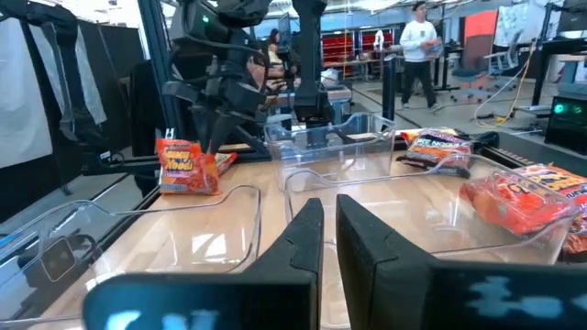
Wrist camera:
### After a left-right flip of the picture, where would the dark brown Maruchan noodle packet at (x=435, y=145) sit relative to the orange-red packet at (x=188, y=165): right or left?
Left

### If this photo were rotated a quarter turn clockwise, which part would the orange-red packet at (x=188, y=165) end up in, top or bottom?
Top

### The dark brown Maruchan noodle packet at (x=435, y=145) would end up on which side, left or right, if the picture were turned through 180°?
Left

